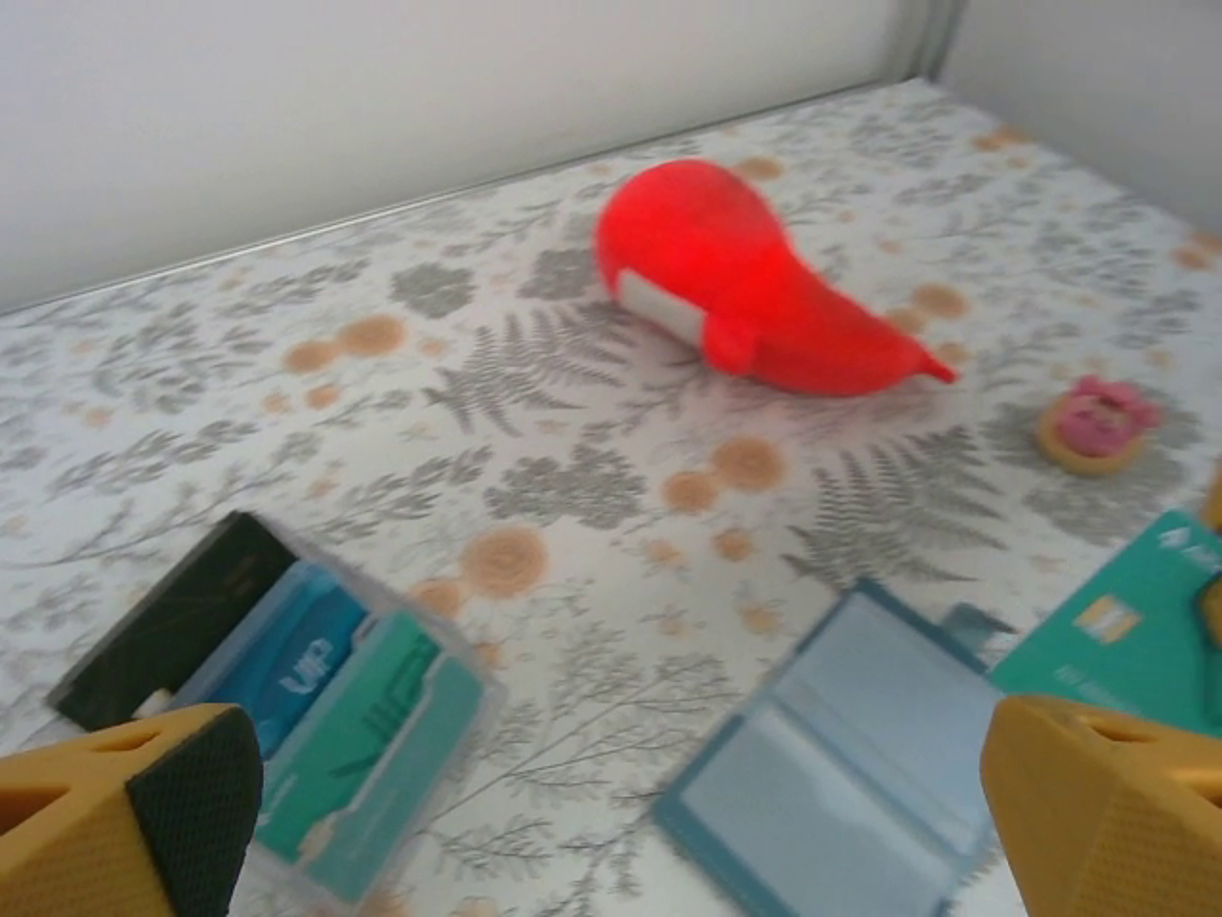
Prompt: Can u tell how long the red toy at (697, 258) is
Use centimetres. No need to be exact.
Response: about 18 cm

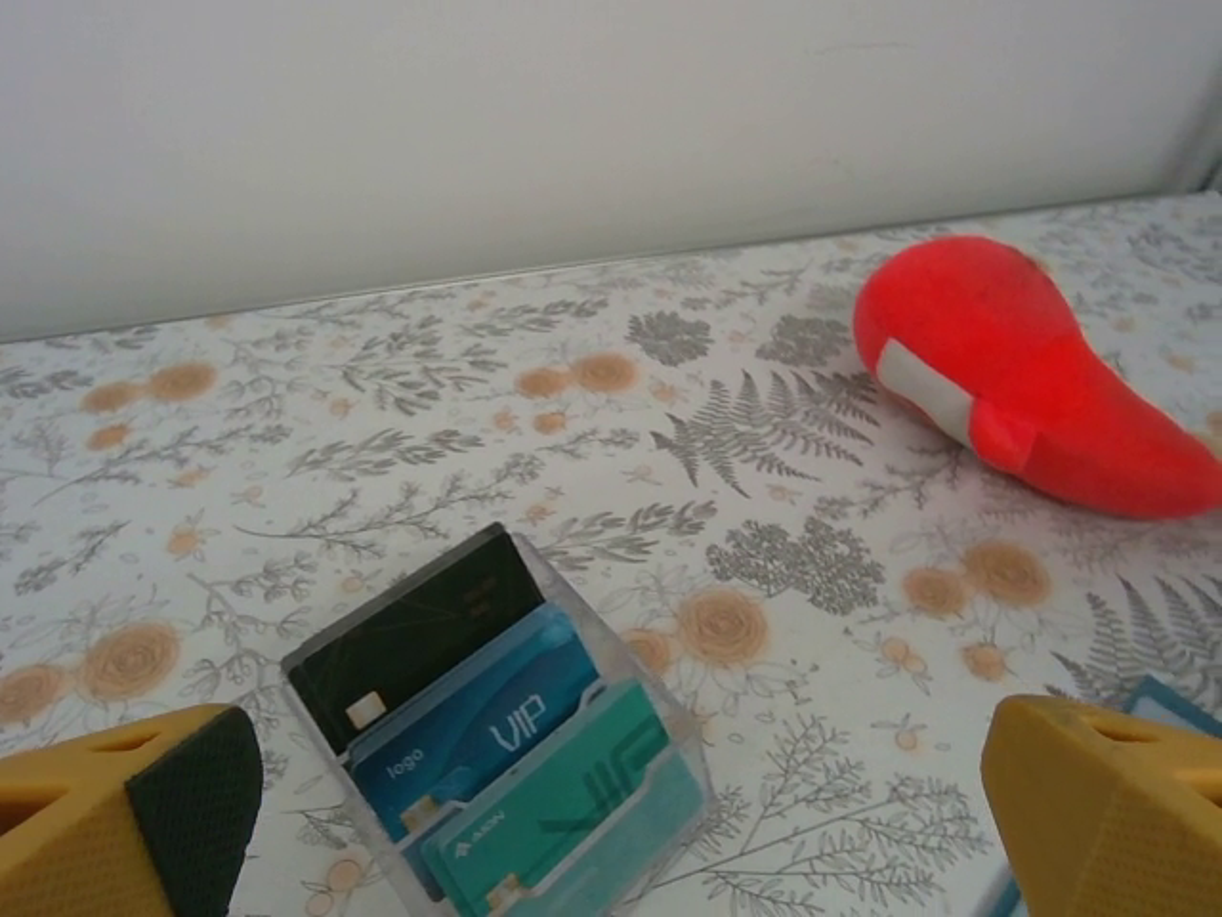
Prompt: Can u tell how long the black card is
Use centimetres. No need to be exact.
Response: about 9 cm

